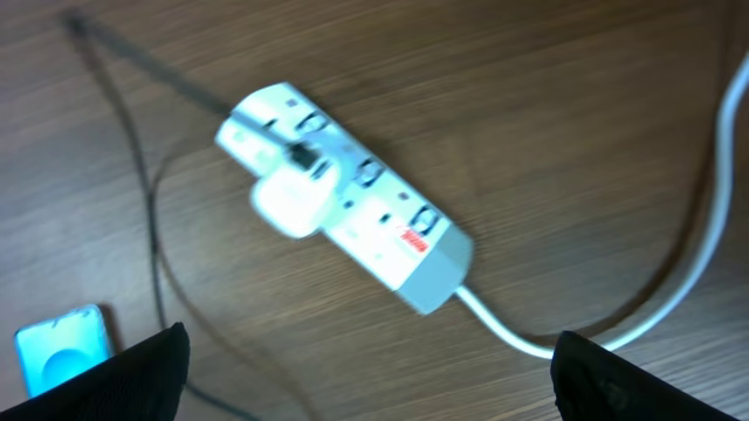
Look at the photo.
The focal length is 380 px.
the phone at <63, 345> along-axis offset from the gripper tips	143 millimetres
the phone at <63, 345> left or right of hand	left
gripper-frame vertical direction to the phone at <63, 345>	down
